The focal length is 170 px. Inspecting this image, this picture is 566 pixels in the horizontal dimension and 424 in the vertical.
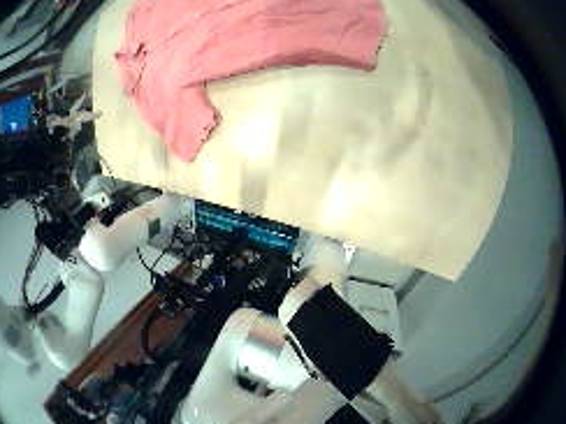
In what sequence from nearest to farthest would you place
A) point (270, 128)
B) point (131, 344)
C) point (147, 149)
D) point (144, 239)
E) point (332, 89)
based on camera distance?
point (332, 89) < point (270, 128) < point (144, 239) < point (147, 149) < point (131, 344)

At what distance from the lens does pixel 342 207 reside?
0.335 metres

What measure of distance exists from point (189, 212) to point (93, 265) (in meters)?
0.315

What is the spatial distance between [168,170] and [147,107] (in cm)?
18.4

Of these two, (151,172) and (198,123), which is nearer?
(198,123)

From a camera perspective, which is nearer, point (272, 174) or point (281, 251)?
point (272, 174)

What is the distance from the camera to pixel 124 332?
888mm

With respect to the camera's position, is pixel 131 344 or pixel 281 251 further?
pixel 131 344

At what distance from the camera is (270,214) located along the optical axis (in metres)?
0.380

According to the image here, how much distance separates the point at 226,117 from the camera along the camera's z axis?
311 mm

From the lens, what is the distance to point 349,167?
0.302m

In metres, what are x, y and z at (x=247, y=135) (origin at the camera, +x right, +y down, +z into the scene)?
(-0.064, -0.149, 0.321)

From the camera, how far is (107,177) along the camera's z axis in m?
0.924

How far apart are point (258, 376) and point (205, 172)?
15.89 inches

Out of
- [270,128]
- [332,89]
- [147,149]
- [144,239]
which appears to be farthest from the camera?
[147,149]

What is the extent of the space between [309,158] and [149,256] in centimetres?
216.8

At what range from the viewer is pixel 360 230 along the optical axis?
343mm

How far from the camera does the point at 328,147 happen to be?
29.7cm

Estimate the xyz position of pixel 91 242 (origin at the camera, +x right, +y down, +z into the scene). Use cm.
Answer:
(-38.2, 5.1, 21.4)

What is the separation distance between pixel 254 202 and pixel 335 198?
0.168m

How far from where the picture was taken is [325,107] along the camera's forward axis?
0.269 metres

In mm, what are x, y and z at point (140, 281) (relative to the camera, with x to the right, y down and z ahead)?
(-1462, 714, 1331)

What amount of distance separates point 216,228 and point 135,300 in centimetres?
158.6
